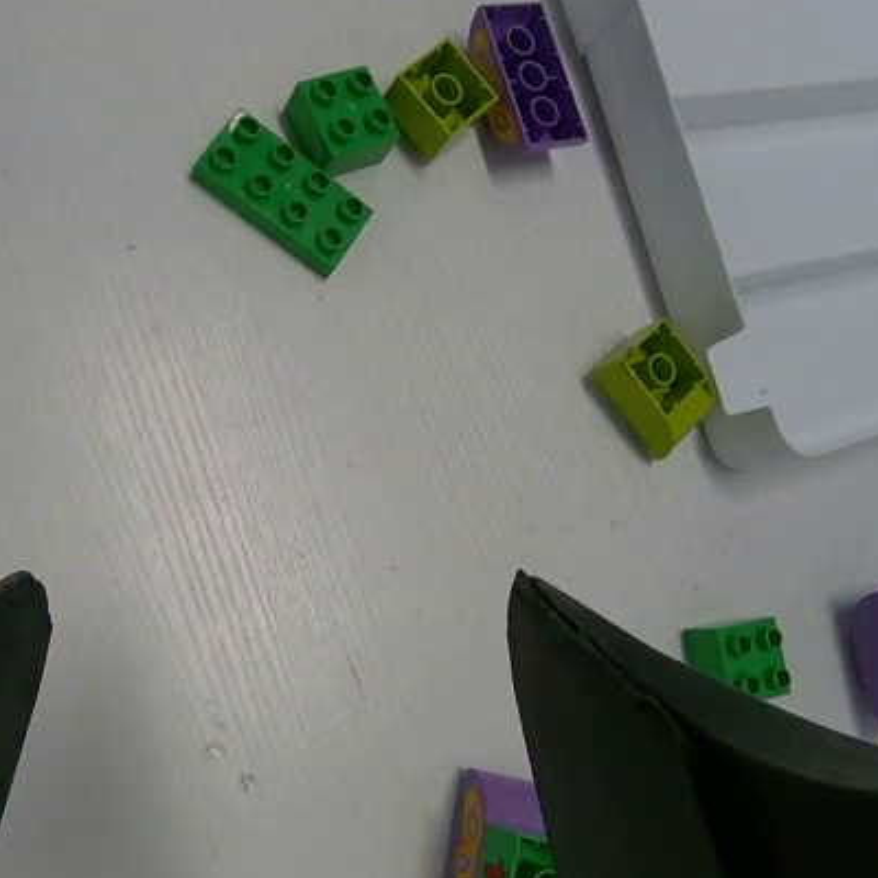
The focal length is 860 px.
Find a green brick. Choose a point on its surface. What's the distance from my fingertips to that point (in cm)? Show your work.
Where the fingertips would meet: at (275, 593), depth ≈ 14.9 cm
Green brick: at (251, 167), depth ≈ 31.8 cm
Ahead = object depth - fingertip depth = 31.8 - 14.9 = 16.9 cm
Right of the fingertips ≈ -1.6 cm
Down from the fingertips ≈ -13.9 cm
Total distance = √(ahead² + right² + down²) = √(16.9² + (-1.6)² + (-13.9)²) = 21.9 cm
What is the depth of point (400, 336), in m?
0.336
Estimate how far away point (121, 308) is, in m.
0.302
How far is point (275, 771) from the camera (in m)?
0.292
